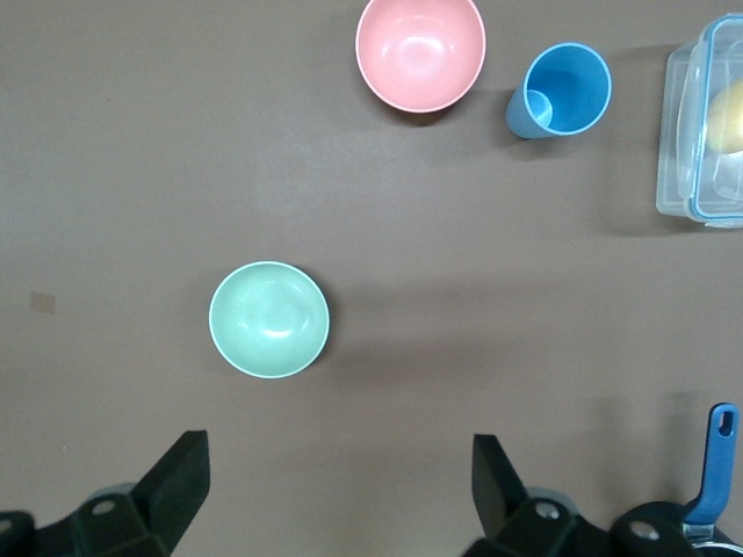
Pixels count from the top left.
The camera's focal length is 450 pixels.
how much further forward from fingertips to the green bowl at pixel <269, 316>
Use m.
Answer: Looks like 0.388 metres.
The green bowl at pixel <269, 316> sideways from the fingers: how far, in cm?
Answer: Around 11.4 centimetres left.
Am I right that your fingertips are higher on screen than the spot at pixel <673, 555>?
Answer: Yes.
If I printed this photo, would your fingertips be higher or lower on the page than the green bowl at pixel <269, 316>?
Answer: The fingertips are lower in the photo.
